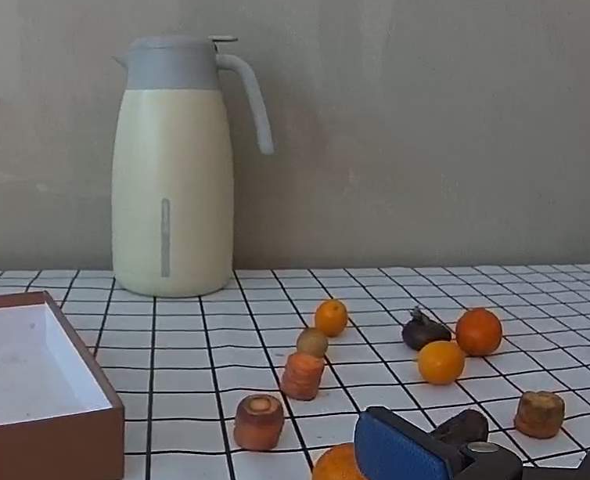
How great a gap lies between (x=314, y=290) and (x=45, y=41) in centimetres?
44.7

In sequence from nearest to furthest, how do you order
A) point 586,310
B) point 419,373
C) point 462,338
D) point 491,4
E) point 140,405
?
point 140,405
point 419,373
point 462,338
point 586,310
point 491,4

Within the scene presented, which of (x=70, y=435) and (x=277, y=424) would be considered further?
(x=277, y=424)

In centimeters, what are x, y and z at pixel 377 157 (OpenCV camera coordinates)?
(11.1, -10.8, 76.8)

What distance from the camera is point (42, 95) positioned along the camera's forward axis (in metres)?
0.665

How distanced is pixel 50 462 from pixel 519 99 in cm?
76.8

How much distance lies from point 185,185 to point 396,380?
28.7cm

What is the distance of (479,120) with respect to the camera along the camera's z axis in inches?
31.09

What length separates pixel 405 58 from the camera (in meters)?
0.751

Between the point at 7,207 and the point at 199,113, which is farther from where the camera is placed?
the point at 7,207

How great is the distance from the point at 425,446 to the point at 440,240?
2.376 feet

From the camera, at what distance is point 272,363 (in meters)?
0.468

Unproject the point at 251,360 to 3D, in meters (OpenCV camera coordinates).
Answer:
(-0.034, 0.098, 0.469)

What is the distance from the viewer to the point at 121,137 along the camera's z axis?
591 millimetres

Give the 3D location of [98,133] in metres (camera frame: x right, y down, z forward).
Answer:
(-0.239, -0.135, 0.689)

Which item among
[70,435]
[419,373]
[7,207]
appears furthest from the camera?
[7,207]

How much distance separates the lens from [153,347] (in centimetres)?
48.1

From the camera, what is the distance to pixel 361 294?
2.166 feet

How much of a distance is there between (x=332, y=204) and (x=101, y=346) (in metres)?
0.390

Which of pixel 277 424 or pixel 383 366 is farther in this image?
pixel 383 366

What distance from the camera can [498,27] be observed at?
2.526ft

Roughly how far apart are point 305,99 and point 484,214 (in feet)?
1.005

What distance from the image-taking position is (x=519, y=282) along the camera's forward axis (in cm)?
73.5
